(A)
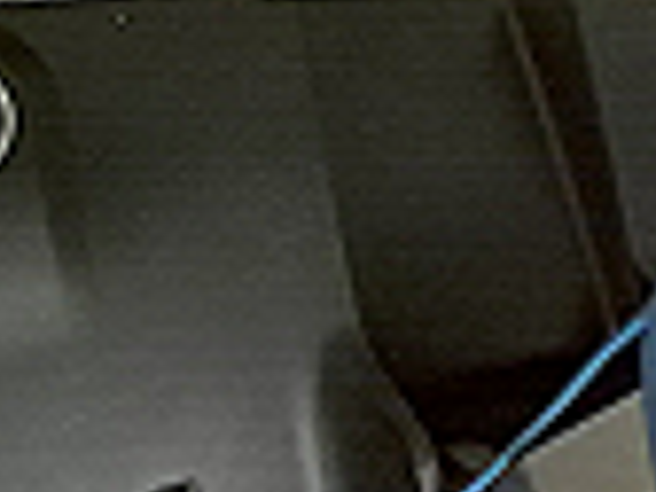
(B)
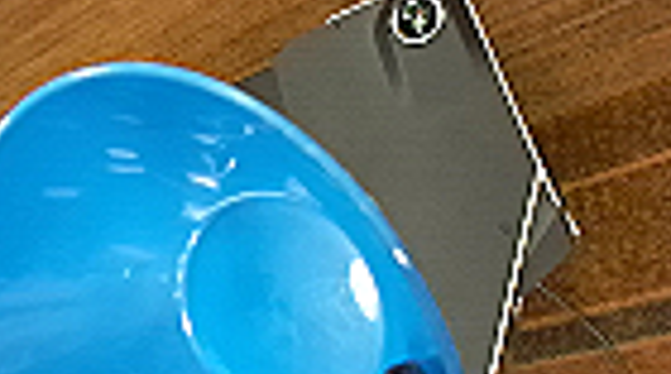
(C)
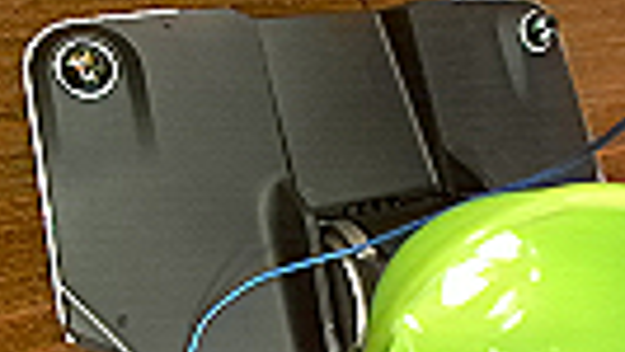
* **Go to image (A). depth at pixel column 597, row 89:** 0.447 m.
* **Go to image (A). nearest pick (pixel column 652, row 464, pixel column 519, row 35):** Pixel column 652, row 464.
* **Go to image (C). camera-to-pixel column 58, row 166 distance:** 0.373 m.
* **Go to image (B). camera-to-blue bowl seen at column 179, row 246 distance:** 0.183 m.
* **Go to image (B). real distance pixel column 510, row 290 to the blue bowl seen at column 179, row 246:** 0.296 m.
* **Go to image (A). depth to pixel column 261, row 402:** 0.332 m.
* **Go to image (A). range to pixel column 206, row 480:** 0.321 m.
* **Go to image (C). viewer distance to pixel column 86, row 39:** 0.391 m.
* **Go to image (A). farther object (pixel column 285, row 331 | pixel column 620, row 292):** Pixel column 620, row 292.
